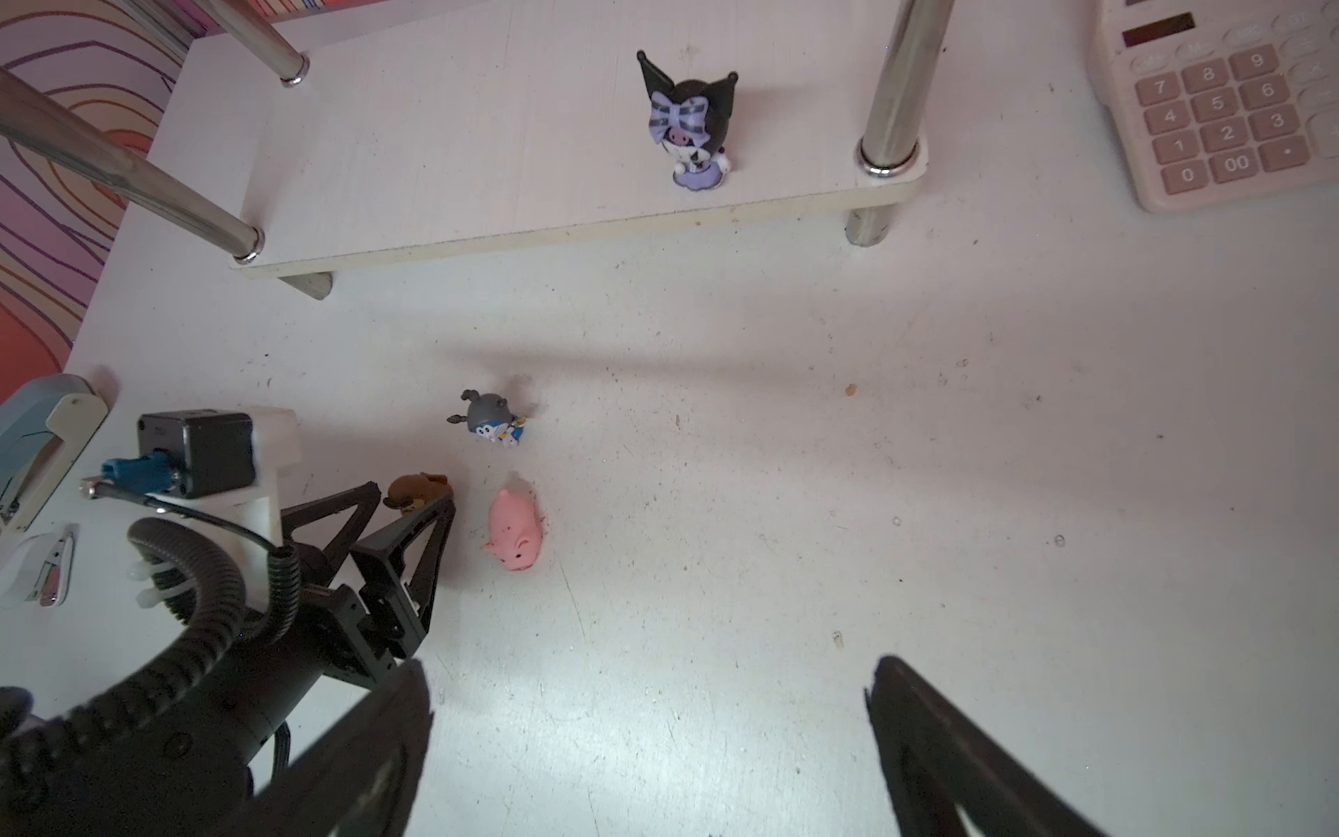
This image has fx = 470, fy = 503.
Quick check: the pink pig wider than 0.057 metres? nope
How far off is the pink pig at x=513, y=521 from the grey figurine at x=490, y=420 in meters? 0.065 metres
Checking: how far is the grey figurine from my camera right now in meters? 0.318 metres
